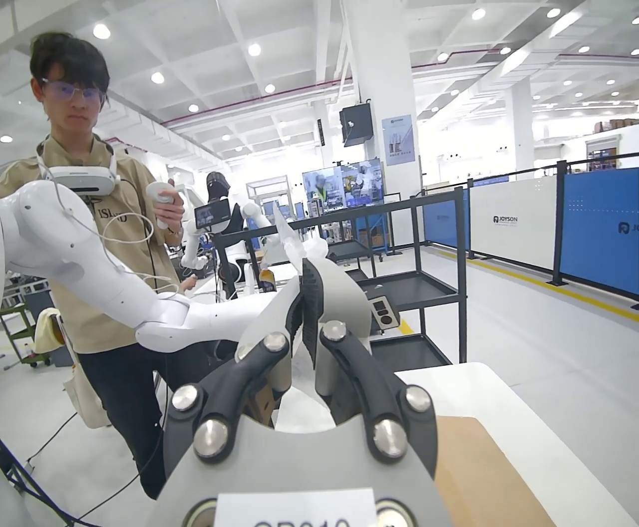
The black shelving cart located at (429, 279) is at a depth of ninety-eight centimetres.
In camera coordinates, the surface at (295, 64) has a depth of four hundred five centimetres.
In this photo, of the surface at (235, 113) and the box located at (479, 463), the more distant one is the surface at (235, 113).
